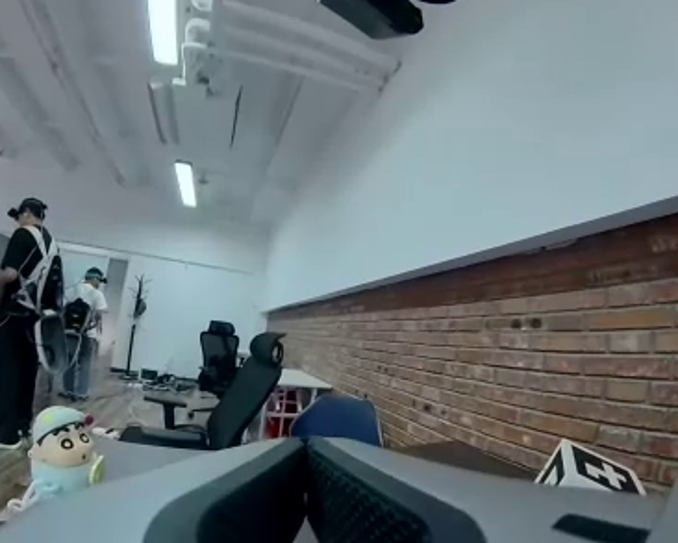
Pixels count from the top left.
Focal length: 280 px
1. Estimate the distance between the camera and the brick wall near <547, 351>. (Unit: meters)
0.76
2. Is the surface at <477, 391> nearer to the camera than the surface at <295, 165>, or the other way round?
surface at <477, 391>
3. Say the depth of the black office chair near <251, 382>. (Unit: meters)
1.28
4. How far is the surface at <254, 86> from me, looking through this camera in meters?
2.34
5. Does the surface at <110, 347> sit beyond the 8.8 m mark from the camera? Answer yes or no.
No
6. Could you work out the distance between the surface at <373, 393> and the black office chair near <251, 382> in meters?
0.70
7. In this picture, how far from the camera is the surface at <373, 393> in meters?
1.51
